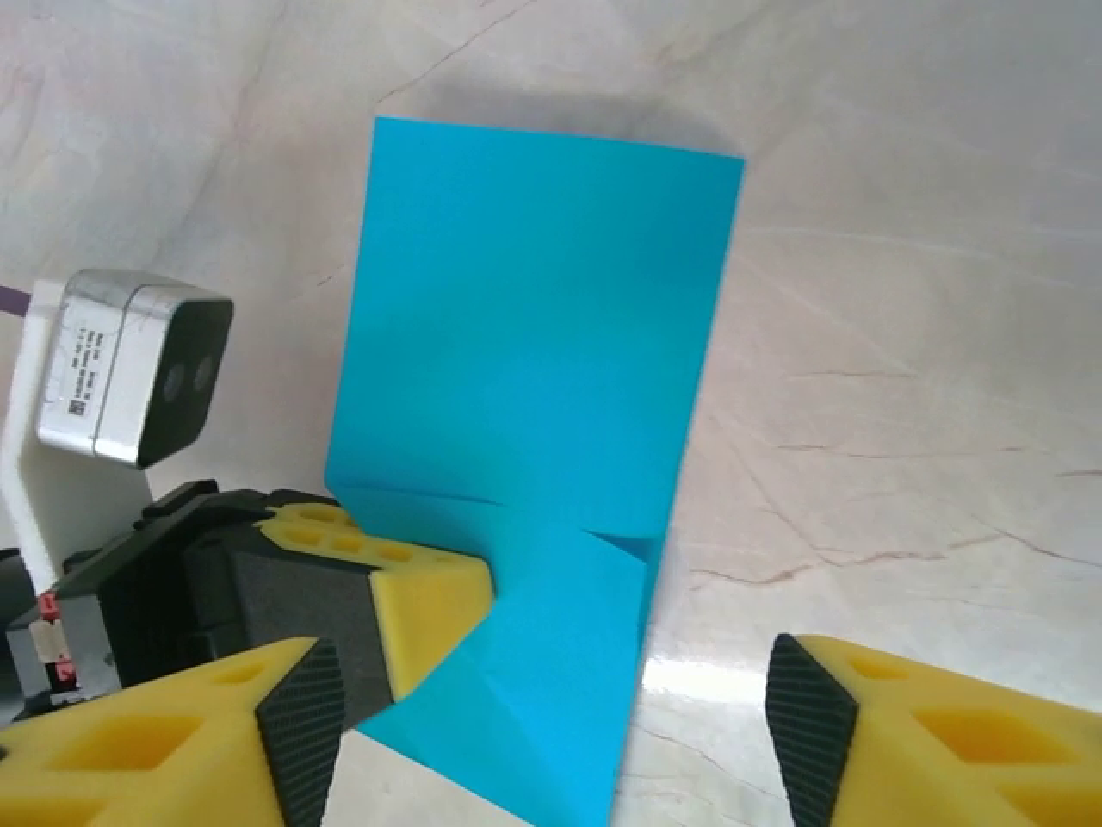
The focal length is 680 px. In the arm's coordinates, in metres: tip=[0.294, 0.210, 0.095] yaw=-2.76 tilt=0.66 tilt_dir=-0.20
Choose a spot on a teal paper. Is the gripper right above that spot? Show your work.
Teal paper: at (538, 274)
Going straight down, the gripper lands at: (744, 524)
Gap right in the picture ~ -0.053 m
Gap up in the picture ~ 0.062 m
Picture right, in the arm's axes = (cos(yaw), sin(yaw)) = (cos(-2.76), sin(-2.76)) = (-0.928, -0.372)
Picture up, in the arm's axes = (-sin(yaw), cos(yaw)) = (0.372, -0.928)
Move = gap right * picture right + gap up * picture up = -0.053 * (-0.928, -0.372) + 0.062 * (0.372, -0.928) = (0.072, -0.038) m
Target = tip + move = (0.294, 0.210) + (0.072, -0.038) = (0.366, 0.172) m
Distance to move = sqrt(0.072**2 + (-0.038)**2) = 0.081 m
Lined up (within 0.02 m)? 0.081 >= 0.02, so no
